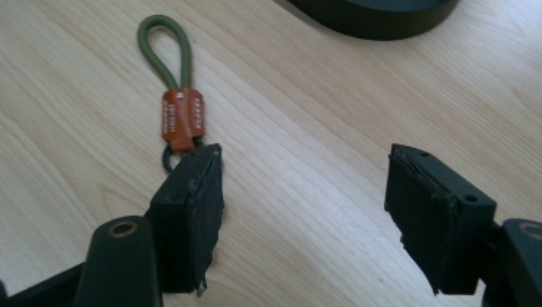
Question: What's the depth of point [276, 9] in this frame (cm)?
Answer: Approximately 23.7 cm.

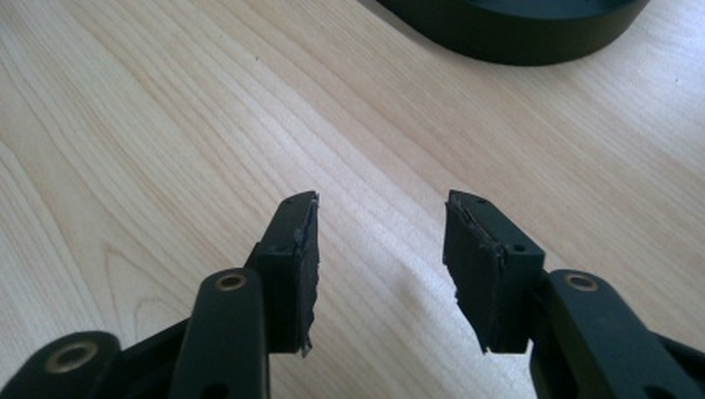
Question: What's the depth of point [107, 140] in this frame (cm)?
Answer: Approximately 17.3 cm.

